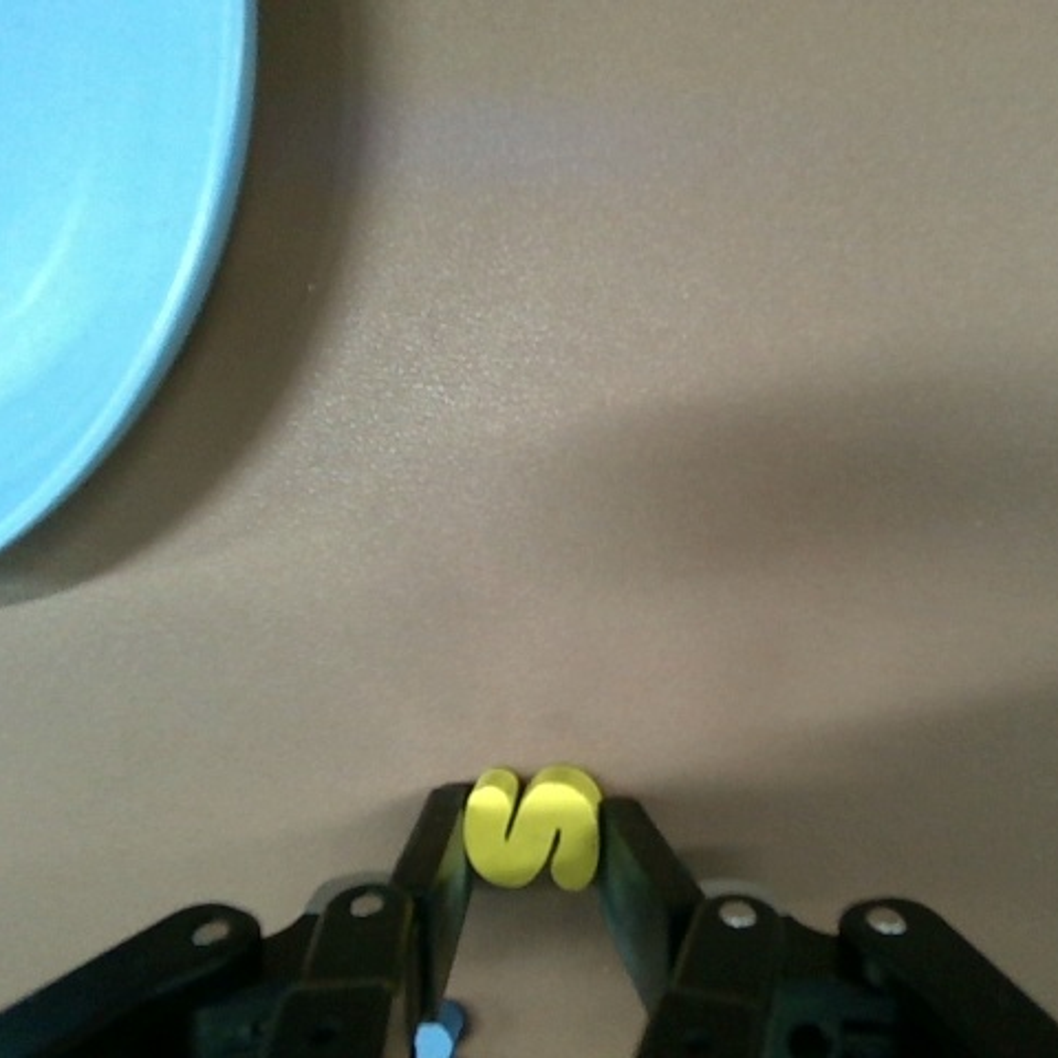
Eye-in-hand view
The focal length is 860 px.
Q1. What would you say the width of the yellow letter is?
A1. 0.023m.

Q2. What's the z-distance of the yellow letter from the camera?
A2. 0.145m.

